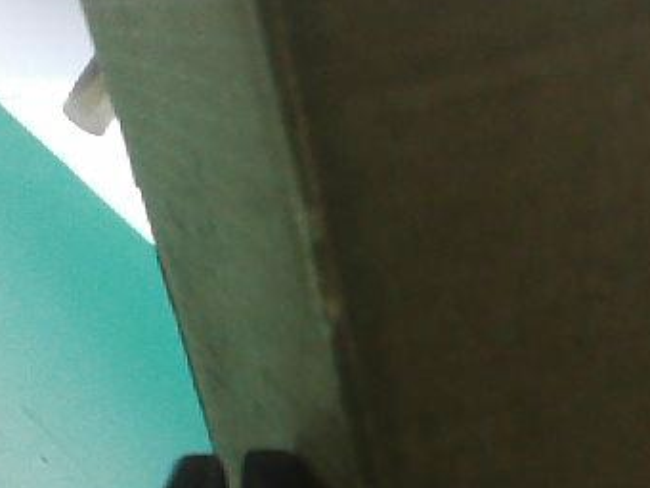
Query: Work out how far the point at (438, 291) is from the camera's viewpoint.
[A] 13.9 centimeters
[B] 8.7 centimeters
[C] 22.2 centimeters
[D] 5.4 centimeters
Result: [B] 8.7 centimeters
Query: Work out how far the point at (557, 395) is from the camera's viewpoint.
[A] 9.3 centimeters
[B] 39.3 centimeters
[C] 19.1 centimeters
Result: [A] 9.3 centimeters
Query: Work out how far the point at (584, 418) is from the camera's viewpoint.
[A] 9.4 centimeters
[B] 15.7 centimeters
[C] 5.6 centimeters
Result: [A] 9.4 centimeters
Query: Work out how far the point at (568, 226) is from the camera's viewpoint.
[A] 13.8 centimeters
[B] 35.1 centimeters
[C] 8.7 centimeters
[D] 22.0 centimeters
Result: [C] 8.7 centimeters
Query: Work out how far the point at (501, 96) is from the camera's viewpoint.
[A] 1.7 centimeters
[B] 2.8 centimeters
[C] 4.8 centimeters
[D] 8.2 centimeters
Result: [D] 8.2 centimeters
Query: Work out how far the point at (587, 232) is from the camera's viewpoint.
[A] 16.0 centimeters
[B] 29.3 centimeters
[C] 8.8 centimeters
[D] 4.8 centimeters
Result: [C] 8.8 centimeters
